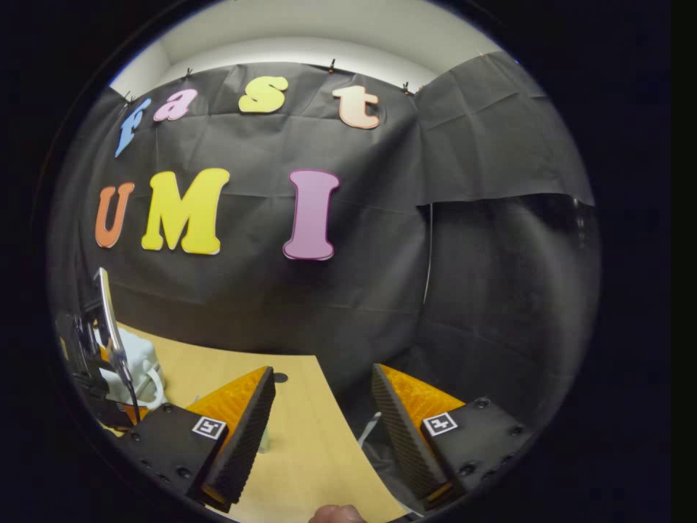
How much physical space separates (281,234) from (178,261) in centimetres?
38.2

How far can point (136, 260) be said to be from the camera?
59.1 cm

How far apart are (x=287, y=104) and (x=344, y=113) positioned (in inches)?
9.12

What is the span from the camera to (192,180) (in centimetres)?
66.9

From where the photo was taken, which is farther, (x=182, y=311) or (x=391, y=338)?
(x=391, y=338)

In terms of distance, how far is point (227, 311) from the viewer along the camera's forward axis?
723 millimetres

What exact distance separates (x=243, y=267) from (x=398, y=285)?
575 millimetres

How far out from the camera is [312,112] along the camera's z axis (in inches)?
30.73

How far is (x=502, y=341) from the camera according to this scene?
60.6cm

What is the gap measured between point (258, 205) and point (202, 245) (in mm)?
242

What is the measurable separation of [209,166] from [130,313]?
0.688 metres

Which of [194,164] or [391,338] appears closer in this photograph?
[194,164]

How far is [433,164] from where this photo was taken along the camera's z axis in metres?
0.907

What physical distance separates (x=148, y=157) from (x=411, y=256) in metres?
1.142

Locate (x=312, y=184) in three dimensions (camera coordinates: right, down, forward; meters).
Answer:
(-0.114, -0.298, 0.768)

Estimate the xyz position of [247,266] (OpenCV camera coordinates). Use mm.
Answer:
(-326, 15, 726)

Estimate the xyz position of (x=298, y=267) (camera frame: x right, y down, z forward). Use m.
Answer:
(-0.166, 0.021, 0.782)

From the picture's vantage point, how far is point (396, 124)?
0.882 metres

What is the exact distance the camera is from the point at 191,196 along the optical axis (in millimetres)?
664

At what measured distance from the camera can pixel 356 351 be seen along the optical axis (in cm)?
87.7
